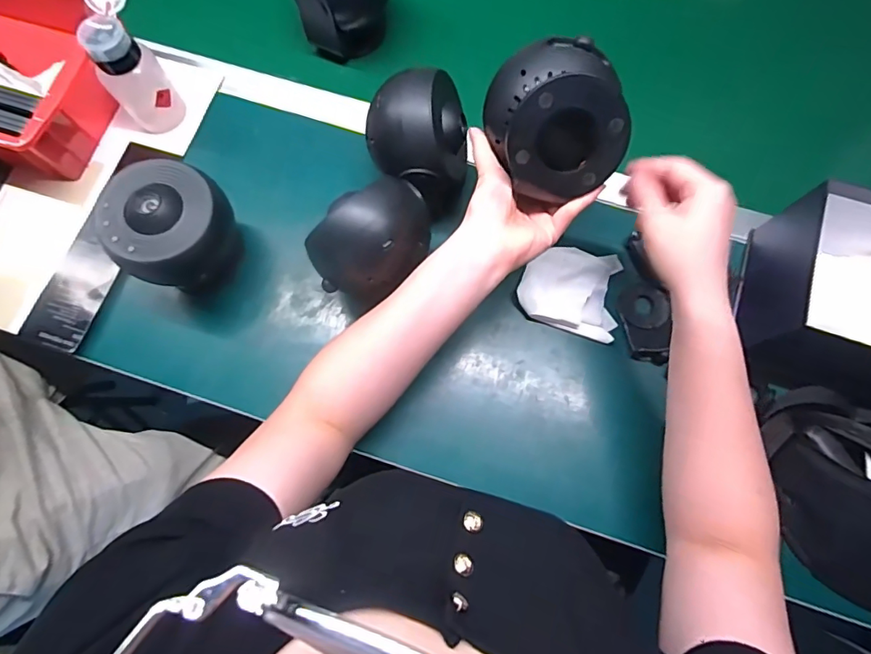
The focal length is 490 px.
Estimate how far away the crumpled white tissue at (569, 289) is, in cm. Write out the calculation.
Opposite edges: (519, 304), (615, 321)
Physical span ~ 10.8 cm
Span in the image = sqrt((615 - 519)**2 + (321 - 304)**2) = 97 px
Distance = focal length * physical span / span in the image = 490 * 10.8 / 97 = 54.6 cm
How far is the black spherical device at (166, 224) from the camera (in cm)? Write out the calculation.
Opposite edges: (95, 231), (240, 232)
Physical span ~ 14.7 cm
Span in the image = sqrt((240 - 95)**2 + (232 - 231)**2) = 145 px
Distance = focal length * physical span / span in the image = 490 * 14.7 / 145 = 49.7 cm
